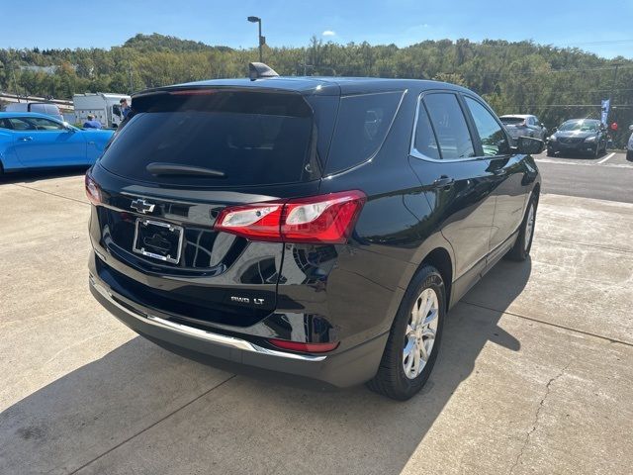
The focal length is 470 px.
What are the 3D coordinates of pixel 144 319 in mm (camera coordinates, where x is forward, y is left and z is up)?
(2277, 823, -391)

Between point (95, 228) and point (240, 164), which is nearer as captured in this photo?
point (240, 164)

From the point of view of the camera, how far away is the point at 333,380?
2.04 metres

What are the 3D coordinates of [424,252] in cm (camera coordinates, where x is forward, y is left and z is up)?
(245, -56, -8)

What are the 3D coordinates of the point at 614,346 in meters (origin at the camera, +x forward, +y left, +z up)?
(3.28, -2.06, -0.75)

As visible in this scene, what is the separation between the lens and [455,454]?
7.36 feet

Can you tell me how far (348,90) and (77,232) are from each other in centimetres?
475

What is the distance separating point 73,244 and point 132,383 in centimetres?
314

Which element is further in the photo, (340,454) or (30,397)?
(30,397)

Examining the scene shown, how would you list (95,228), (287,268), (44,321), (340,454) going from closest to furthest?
(287,268)
(340,454)
(95,228)
(44,321)

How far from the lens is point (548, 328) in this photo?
11.6ft

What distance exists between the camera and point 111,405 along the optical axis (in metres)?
2.58

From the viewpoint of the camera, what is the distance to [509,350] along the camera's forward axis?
3199 millimetres

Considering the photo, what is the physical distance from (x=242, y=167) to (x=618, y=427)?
2.30 meters

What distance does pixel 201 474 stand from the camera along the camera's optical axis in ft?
6.92

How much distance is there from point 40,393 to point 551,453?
2713 millimetres

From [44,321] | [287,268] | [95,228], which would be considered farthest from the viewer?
[44,321]

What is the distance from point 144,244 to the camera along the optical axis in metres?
2.24

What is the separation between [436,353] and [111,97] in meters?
34.4

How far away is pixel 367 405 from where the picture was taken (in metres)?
2.60

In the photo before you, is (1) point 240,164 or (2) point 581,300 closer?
(1) point 240,164

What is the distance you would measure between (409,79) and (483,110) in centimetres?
130

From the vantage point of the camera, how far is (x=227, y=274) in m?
1.97
